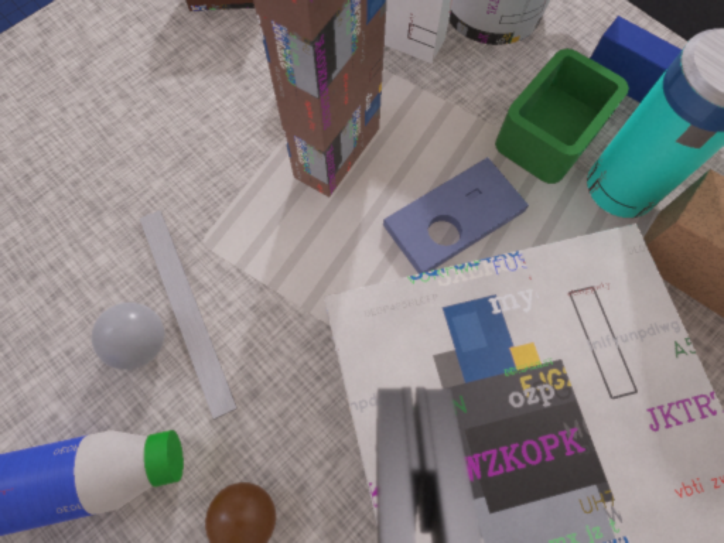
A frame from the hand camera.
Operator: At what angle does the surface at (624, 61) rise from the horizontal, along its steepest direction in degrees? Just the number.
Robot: 90
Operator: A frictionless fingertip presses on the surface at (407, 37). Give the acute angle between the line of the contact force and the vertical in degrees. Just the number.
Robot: 90
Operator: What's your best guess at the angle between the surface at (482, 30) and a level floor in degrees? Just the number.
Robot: 87
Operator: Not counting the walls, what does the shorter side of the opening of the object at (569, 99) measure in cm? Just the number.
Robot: 4.5
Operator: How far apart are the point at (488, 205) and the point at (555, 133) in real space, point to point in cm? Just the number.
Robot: 8.6
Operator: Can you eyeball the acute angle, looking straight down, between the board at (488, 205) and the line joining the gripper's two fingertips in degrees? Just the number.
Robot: 34
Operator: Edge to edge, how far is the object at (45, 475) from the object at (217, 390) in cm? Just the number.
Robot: 2.3
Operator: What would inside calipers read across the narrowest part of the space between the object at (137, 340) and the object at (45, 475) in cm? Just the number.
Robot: 3.7
